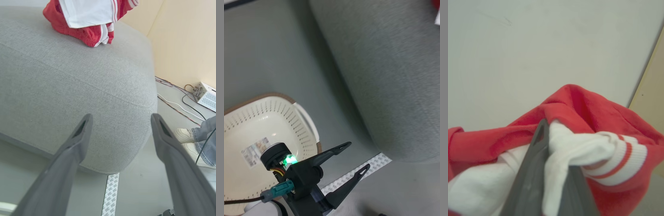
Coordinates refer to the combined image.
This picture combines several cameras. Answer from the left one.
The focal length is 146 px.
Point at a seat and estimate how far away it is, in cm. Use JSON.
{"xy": [32, 75], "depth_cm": 30.6}
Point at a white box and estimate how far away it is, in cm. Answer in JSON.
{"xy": [211, 97], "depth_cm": 142.1}
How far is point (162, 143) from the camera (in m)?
0.086
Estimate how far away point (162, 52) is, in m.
1.443
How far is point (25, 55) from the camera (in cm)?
30.6
